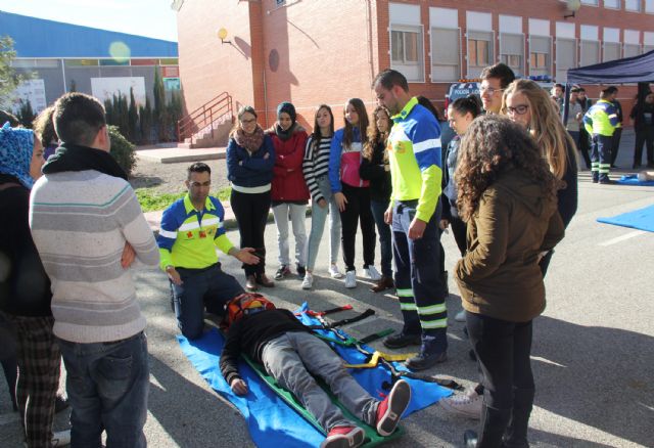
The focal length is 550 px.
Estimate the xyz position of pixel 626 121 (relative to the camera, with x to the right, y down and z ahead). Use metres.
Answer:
(15.84, -5.42, 29.25)

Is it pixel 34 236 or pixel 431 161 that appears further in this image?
pixel 431 161

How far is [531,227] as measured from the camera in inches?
101

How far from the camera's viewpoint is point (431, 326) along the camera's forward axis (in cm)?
409

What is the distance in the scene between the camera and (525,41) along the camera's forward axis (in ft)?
79.7

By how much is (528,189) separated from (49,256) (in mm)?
2133

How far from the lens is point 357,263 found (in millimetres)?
7035

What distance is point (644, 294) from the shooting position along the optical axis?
18.0 ft

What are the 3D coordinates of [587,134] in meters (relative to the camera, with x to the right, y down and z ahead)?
(7.02, -2.41, 14.95)

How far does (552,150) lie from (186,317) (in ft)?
10.4

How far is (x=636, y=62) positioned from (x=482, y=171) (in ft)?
48.7

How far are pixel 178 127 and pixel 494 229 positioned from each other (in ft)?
98.7

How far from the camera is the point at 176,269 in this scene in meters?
4.91

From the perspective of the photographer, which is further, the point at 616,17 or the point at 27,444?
the point at 616,17

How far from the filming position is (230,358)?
3.93 meters

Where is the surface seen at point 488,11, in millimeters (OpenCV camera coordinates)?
(6645, -8700, 22719)

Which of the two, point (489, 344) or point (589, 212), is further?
point (589, 212)

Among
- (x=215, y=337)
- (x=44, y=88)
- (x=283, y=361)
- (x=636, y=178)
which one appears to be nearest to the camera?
(x=283, y=361)

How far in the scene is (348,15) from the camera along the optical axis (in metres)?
20.7

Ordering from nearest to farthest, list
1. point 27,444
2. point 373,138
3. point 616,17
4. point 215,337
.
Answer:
point 27,444 → point 215,337 → point 373,138 → point 616,17

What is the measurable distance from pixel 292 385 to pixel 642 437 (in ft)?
6.68

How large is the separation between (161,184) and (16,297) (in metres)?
12.7

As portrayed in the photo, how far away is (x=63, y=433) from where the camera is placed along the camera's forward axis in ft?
10.8
